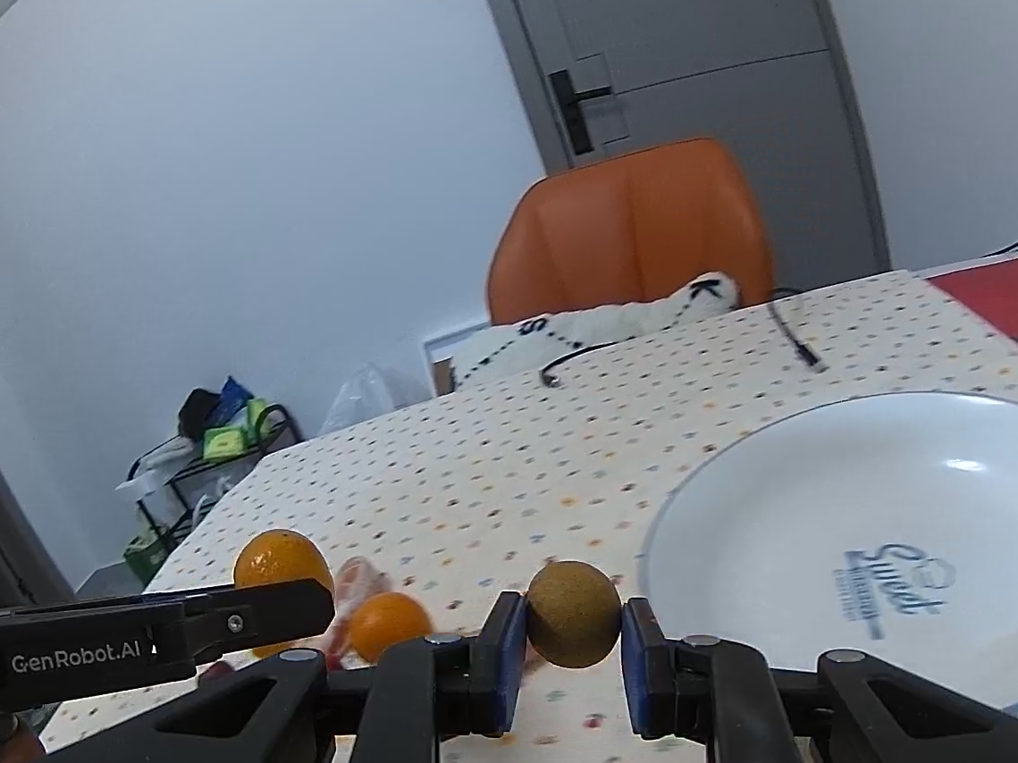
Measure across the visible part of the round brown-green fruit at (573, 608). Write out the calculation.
Actual size: about 2.2 cm
Endpoints: (573, 562), (573, 667)
Apparent size = 667 - 562 = 105 px
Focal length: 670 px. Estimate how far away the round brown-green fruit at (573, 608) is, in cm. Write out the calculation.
Distance = focal length * actual size / apparent size = 670 * 2.2 / 105 = 14.0 cm
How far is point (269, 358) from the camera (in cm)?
194.1
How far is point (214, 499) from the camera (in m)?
1.87
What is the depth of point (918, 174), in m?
1.38
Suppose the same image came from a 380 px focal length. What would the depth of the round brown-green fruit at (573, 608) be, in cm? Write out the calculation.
Distance = focal length * actual size / apparent size = 380 * 2.2 / 105 = 8.0 cm
